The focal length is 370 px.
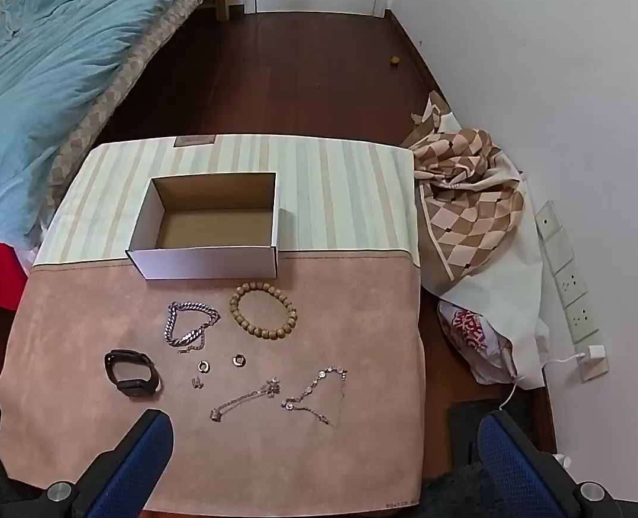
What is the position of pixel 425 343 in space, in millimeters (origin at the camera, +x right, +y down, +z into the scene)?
(275, 212, 893)

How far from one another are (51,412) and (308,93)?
59.12 inches

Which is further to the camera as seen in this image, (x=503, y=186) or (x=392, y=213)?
(x=503, y=186)

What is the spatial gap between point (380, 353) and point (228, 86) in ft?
4.92

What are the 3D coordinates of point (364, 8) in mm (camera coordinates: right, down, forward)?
(304, -1777, 2109)

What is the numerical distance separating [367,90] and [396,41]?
732 mm

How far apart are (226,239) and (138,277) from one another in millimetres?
133

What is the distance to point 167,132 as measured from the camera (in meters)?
1.31

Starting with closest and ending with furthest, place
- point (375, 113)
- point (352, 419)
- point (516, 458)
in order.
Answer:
1. point (516, 458)
2. point (352, 419)
3. point (375, 113)

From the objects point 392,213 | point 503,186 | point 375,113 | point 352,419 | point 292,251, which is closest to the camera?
point 352,419

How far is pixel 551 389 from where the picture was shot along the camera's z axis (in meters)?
0.73

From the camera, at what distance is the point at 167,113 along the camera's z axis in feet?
4.55

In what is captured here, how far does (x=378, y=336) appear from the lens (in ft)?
1.40

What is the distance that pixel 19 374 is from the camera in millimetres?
358

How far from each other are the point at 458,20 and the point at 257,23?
1.33 m

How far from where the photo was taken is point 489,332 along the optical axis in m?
0.72

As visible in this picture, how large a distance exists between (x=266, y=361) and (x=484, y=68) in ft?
3.98

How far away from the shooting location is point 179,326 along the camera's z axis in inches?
16.50

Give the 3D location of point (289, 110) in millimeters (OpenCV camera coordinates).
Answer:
(-120, -615, 1414)

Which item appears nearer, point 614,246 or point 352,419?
point 352,419

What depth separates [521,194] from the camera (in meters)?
0.79

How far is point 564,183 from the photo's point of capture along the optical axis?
72.7cm
